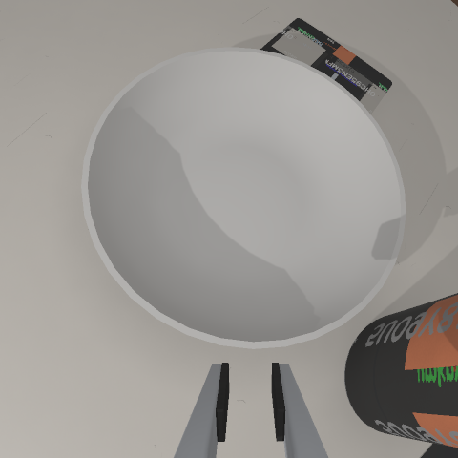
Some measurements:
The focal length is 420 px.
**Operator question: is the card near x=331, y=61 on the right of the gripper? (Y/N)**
Y

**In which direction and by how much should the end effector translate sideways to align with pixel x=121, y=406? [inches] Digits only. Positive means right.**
-2.4

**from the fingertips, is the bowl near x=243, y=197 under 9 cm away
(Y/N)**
N

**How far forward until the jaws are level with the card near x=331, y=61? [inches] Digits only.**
6.9

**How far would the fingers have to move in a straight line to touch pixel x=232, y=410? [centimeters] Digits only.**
7.9

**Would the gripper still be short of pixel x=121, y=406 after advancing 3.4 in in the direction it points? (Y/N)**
N

